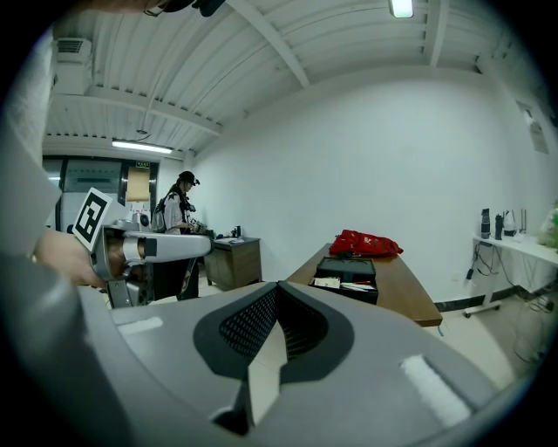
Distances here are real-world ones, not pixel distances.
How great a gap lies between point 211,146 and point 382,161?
9.914 feet

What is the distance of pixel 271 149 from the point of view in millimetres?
1615

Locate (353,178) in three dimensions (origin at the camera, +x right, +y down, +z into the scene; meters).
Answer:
(0.705, -0.407, 1.137)

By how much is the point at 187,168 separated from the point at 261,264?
306.7 cm

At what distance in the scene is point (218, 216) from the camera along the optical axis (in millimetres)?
2333

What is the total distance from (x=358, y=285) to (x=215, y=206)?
8.285ft

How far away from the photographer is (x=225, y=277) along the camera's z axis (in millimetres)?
1539

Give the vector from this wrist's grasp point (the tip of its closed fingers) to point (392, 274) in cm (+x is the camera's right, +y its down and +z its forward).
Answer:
(56.0, 20.9, 39.7)

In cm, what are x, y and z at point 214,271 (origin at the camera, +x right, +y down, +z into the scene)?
(-90.6, 71.1, 167.0)

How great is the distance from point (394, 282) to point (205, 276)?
2511 mm

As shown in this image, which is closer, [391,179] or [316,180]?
[391,179]

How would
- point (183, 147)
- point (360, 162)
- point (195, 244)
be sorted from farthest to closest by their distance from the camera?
point (183, 147) > point (360, 162) > point (195, 244)

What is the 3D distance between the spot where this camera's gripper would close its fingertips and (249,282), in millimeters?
1744

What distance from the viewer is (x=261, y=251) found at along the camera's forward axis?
1.810 meters

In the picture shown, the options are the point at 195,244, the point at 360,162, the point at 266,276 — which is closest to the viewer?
the point at 195,244

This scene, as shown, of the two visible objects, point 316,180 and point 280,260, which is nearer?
point 316,180

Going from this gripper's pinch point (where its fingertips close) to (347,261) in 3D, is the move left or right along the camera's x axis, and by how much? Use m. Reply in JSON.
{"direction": "right", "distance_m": 0.333}

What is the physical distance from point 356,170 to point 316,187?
425 millimetres

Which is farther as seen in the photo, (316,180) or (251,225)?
(251,225)

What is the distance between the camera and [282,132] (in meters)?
1.515

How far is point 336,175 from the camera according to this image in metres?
1.220

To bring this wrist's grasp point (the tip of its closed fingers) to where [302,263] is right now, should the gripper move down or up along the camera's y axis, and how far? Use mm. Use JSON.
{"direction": "down", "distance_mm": 436}

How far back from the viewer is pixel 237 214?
6.667 feet

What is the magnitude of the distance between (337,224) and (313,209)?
29.7 centimetres

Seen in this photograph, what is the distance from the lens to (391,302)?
326 mm

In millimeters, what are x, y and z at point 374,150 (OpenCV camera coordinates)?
(892, -664, 1001)

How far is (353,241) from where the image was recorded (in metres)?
0.907
